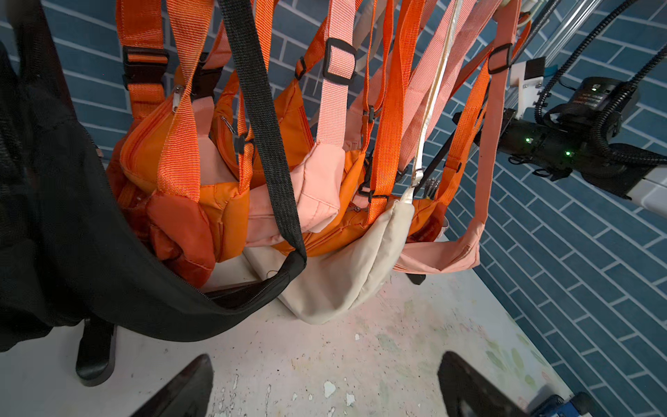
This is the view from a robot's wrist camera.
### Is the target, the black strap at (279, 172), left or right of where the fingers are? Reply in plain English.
Going by the photo, left.

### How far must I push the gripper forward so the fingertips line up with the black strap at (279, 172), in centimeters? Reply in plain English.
About 15.1 centimeters, forward only.

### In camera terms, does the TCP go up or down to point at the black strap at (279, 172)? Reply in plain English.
Head up to aim at the black strap at (279, 172).

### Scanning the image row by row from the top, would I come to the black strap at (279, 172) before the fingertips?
Yes.

